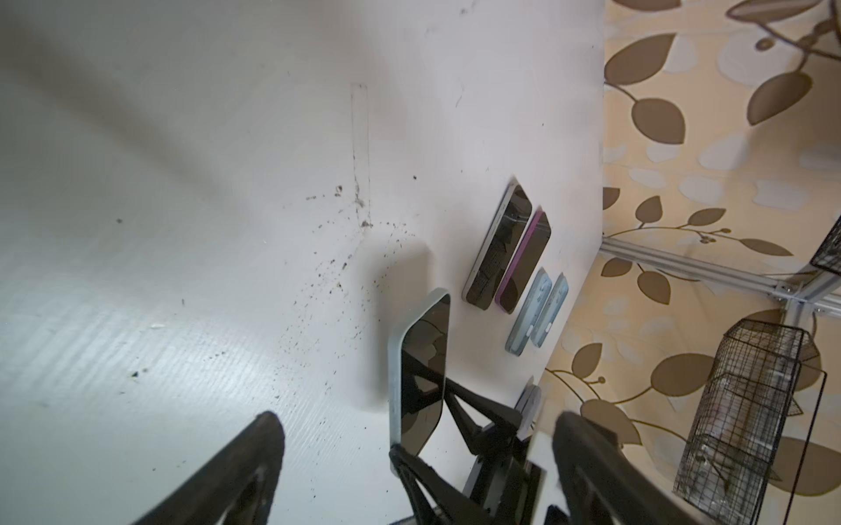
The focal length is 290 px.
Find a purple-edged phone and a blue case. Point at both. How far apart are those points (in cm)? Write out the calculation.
Purple-edged phone: at (530, 250), depth ≈ 43.9 cm
Blue case: at (541, 287), depth ≈ 55.5 cm
Difference across the image ≈ 8.9 cm
Depth difference = 55.5 - 43.9 = 11.6 cm
Total distance = √(difference across the image² + depth difference²) = √(8.9² + 11.6²) = 14.6 cm
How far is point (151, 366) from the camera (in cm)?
14.3
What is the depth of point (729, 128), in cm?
48.0
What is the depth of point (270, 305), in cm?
17.8
